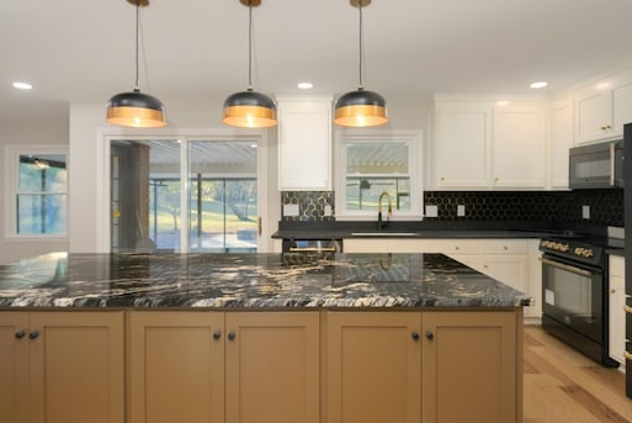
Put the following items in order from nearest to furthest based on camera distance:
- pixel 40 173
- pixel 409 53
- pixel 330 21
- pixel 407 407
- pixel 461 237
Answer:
pixel 407 407, pixel 330 21, pixel 409 53, pixel 461 237, pixel 40 173

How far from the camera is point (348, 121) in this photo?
217 centimetres

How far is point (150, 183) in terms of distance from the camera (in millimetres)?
4449

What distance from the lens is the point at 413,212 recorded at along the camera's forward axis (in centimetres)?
424

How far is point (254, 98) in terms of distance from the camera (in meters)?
1.97

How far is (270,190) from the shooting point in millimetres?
4299

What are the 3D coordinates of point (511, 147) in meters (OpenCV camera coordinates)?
(2.15, -0.71, 3.97)

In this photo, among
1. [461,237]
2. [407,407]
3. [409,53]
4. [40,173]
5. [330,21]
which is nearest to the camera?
[407,407]

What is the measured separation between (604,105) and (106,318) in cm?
410

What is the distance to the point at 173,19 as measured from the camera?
2.33 meters

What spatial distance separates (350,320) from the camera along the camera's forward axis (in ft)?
4.85

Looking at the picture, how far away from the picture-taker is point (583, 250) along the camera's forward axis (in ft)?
10.1

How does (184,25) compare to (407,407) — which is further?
(184,25)

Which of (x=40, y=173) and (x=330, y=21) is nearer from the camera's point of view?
(x=330, y=21)

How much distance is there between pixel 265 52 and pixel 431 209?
2560 mm

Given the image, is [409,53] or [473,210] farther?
[473,210]

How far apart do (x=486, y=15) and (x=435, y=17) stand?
12.5 inches

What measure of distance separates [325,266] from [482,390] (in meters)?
0.92

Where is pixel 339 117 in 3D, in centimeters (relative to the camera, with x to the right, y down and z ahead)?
(14, -55, 211)

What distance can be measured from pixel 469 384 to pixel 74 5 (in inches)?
114

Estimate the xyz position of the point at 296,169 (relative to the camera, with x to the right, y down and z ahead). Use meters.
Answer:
(-0.21, -0.46, 3.95)

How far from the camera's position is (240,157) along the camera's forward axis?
439 centimetres

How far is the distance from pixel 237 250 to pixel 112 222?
58.9 inches
